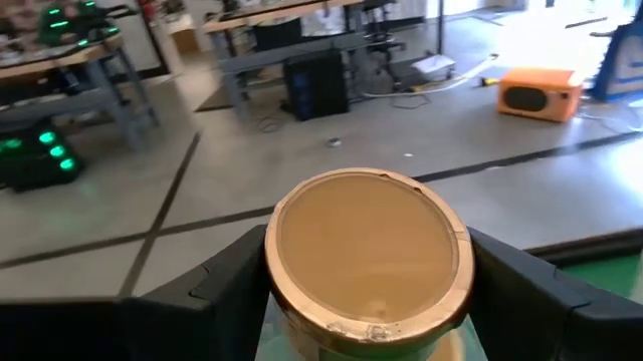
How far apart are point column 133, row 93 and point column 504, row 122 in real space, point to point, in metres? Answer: approximately 3.73 m
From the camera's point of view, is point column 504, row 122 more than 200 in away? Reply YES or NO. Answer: NO
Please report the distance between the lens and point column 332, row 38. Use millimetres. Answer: approximately 2953 mm
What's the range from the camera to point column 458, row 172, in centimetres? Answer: approximately 194 cm
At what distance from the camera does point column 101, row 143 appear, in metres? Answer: approximately 3.43 m
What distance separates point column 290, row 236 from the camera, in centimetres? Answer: approximately 10 cm
